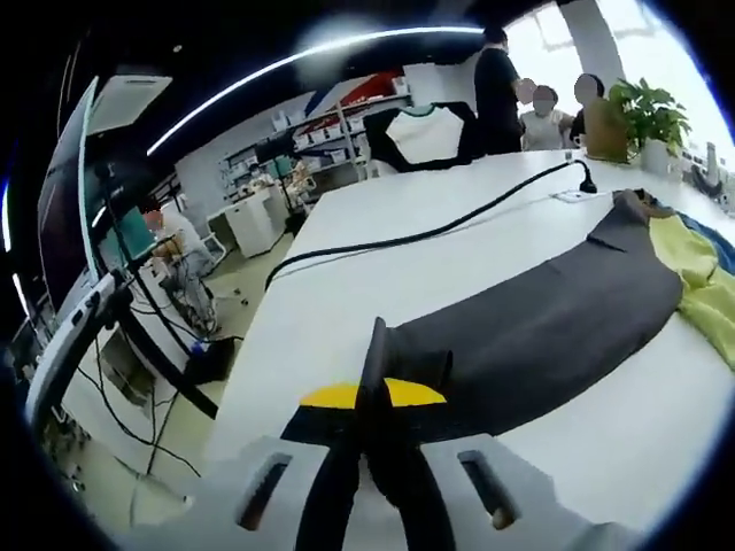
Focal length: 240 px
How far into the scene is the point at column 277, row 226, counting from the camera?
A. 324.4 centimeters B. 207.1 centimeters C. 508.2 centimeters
A.
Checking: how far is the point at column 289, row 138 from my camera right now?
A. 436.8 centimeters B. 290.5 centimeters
B.
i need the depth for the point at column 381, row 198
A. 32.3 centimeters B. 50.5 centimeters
B.
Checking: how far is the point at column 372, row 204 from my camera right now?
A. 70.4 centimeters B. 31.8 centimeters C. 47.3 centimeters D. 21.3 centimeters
C.
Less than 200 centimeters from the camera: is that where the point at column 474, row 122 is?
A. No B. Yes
B.
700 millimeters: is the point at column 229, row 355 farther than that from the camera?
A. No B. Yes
B.
